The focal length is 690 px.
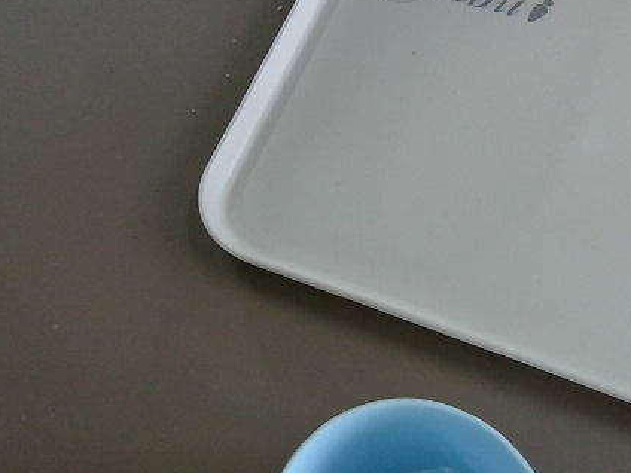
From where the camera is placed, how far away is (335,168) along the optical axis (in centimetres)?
31.6

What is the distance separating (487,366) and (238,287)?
11.0 cm

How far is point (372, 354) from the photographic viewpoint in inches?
11.04

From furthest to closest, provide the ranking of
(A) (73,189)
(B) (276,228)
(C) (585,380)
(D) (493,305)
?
(A) (73,189)
(B) (276,228)
(D) (493,305)
(C) (585,380)

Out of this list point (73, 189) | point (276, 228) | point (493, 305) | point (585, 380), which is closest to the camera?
point (585, 380)

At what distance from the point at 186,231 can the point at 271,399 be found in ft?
0.28

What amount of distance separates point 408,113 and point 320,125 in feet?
0.14

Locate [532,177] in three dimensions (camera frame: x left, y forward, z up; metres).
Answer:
(-0.097, 0.303, 0.026)

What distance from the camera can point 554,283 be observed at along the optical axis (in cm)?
28.3

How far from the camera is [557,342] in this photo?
273 millimetres

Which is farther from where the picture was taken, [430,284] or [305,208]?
[305,208]

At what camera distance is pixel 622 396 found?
256 mm

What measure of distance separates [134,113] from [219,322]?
11.7 cm

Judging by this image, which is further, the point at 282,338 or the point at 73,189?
the point at 73,189

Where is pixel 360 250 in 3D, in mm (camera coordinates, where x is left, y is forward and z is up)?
(-20, 299, -6)

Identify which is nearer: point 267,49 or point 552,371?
point 552,371

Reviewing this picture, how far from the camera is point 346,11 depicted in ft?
1.15

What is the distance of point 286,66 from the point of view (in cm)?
33.7

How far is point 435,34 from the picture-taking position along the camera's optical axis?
34.0cm

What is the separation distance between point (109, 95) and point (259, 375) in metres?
0.16

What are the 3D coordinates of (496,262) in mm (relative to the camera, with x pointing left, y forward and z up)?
(-77, 289, -11)

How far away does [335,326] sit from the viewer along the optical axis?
28.7 cm
